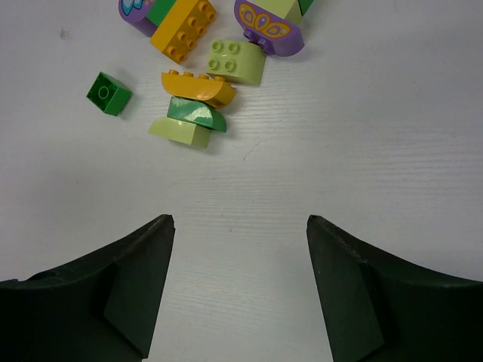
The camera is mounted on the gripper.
### The light green brick at pixel [235, 60] — how wide is it in reality?
Close to 3.4 cm.

### The light green brick at pixel [235, 60], length end to end?
Probably 4.9 cm.

### Give the depth of the light green brick at pixel [235, 60] relative to the camera.
25.8 cm, roughly.

